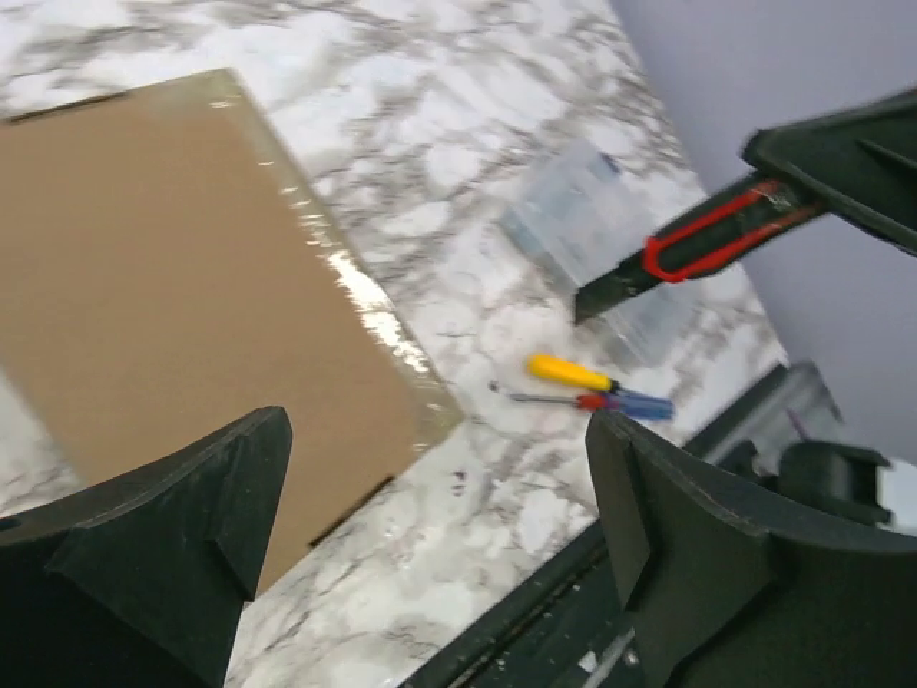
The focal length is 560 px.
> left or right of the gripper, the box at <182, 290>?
Left, I think.
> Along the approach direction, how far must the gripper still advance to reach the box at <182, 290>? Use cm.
12.9 cm.
